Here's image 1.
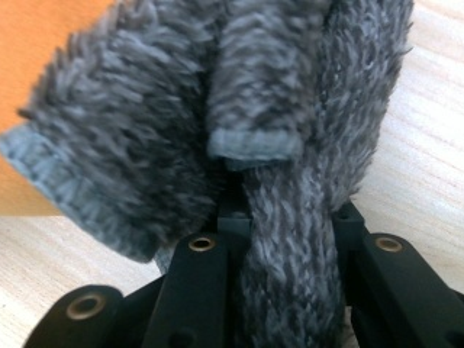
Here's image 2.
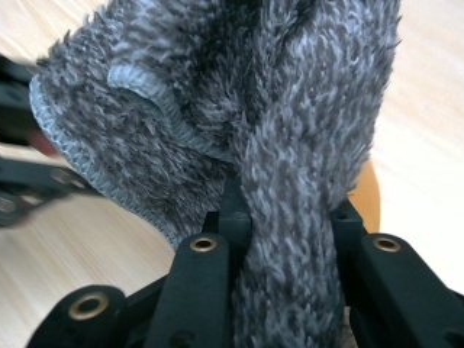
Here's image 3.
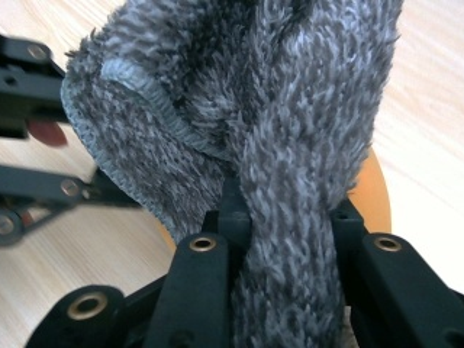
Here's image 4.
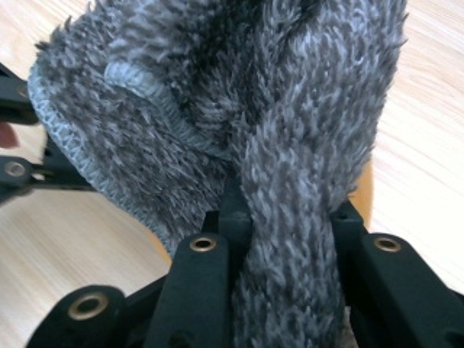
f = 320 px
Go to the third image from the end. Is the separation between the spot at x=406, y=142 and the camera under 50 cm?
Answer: yes
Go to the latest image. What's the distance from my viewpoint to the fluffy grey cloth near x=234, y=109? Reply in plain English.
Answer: The fluffy grey cloth near x=234, y=109 appears at a camera distance of 9 cm.
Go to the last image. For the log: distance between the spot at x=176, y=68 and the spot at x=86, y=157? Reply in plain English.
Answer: Going straight from the spot at x=176, y=68 to the spot at x=86, y=157 covers 4 cm.
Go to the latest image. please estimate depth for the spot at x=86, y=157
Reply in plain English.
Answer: The spot at x=86, y=157 has a depth from the camera of 10 cm.
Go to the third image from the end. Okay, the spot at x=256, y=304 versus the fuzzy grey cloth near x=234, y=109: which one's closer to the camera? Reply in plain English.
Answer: Of the fuzzy grey cloth near x=234, y=109 and the spot at x=256, y=304, the one nearer the lens is the spot at x=256, y=304.
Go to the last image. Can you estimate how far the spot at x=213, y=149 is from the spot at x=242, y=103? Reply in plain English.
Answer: Straight-line distance, the spot at x=242, y=103 to the spot at x=213, y=149: 2 cm.
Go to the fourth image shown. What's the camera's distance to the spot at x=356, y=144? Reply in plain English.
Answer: The z-distance from the camera to the spot at x=356, y=144 is 8 cm.
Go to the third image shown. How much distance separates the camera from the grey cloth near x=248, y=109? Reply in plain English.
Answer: The estimated depth of the grey cloth near x=248, y=109 from the camera is 9 cm.
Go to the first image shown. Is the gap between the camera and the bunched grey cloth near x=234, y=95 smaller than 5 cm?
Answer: no
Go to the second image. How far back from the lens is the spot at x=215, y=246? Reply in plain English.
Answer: From the lens, the spot at x=215, y=246 is about 7 cm away.
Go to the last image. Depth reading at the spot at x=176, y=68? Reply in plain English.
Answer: The spot at x=176, y=68 appears at a camera distance of 8 cm.
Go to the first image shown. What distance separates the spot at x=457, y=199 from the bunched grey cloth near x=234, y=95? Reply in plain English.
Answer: A string stretched from the spot at x=457, y=199 to the bunched grey cloth near x=234, y=95 would measure 10 cm.
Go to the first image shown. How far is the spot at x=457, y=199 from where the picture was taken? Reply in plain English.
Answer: Relative to the camera, the spot at x=457, y=199 sits at a depth of 11 cm.
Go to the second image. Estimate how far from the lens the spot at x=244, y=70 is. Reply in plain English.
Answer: The depth of the spot at x=244, y=70 is 9 cm.
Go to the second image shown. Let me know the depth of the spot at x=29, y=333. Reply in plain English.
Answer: The spot at x=29, y=333 sits 21 cm from the camera.
